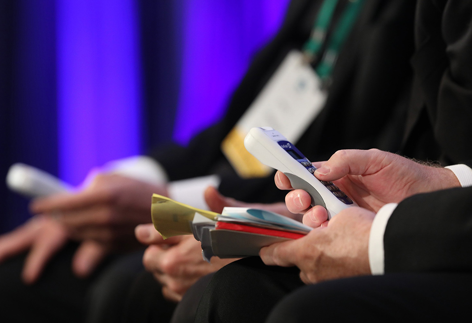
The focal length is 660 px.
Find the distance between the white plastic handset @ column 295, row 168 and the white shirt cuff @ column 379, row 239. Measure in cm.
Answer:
16
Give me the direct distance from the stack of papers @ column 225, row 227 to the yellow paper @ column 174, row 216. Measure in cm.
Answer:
6
